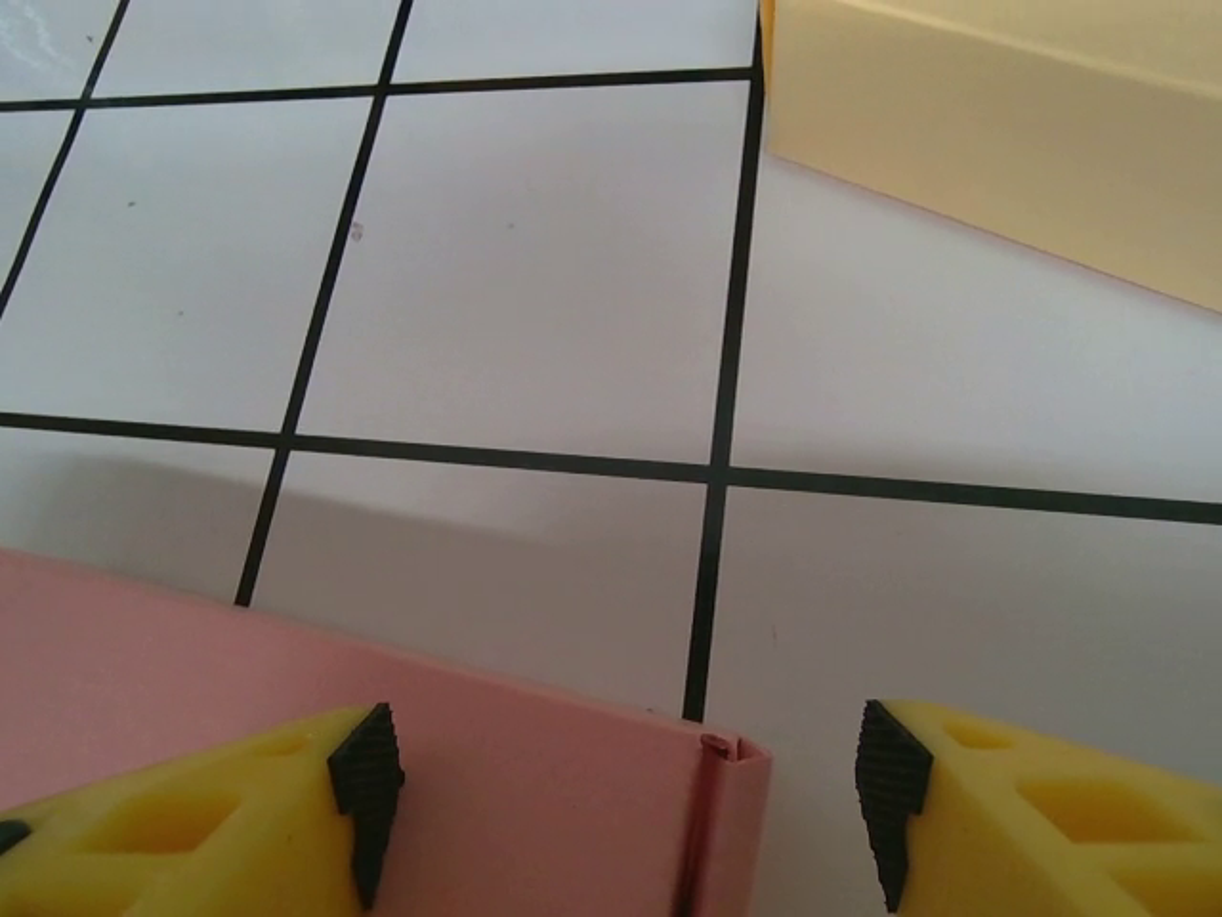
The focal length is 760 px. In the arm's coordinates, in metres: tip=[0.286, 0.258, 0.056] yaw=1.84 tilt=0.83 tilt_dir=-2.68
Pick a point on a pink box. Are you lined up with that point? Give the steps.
Pink box: pixel (478, 784)
Where the gripper would land if it went straight down: (627, 745)
Error right in the picture ≈ -0.019 m
Error up in the picture ≈ -0.005 m
Picture right, in the arm's axes = (cos(yaw), sin(yaw)) = (cos(1.84), sin(1.84)) = (-0.266, 0.964)
Picture up, in the arm's axes = (-sin(yaw), cos(yaw)) = (-0.964, -0.266)
Move = error right × picture right + error up × picture up = -0.019 × (-0.266, 0.964) + (-0.005) × (-0.964, -0.266) = (0.010, -0.017) m
Target = tip + move = (0.286, 0.258) + (0.010, -0.017) = (0.296, 0.241) m
Distance to move = √(0.010² + (-0.017)²) = 0.01972 m
Lined up (within 0.02 m)? 0.01972 < 0.02, so yes
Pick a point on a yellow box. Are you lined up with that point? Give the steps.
Yellow box: pixel (1012, 134)
Where the gripper would land if it went straight down: (627, 745)
Error right in the picture ≈ 0.067 m
Error up in the picture ≈ 0.099 m
Picture right, in the arm's axes = (cos(yaw), sin(yaw)) = (cos(1.84), sin(1.84)) = (-0.266, 0.964)
Picture up, in the arm's axes = (-sin(yaw), cos(yaw)) = (-0.964, -0.266)
Move = error right × picture right + error up × picture up = 0.067 × (-0.266, 0.964) + 0.099 × (-0.964, -0.266) = (-0.113, 0.038) m
Target = tip + move = (0.286, 0.258) + (-0.113, 0.038) = (0.173, 0.296) m
Distance to move = √((-0.113)² + 0.038²) = 0.119 m
Lined up (within 0.02 m)? 0.119 ≥ 0.02, so no
